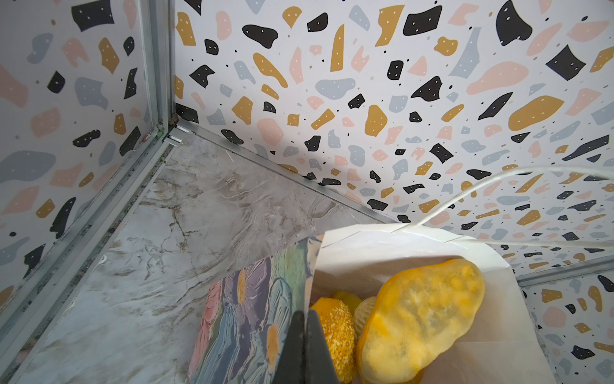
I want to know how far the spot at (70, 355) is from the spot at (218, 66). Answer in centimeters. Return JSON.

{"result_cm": 40.0}

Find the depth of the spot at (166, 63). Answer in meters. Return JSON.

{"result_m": 0.336}

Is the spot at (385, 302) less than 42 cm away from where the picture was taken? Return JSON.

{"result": true}

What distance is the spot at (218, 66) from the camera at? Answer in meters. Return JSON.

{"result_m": 0.358}

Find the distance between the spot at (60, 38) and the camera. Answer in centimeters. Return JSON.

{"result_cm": 20.9}

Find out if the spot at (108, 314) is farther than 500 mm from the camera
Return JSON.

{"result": false}

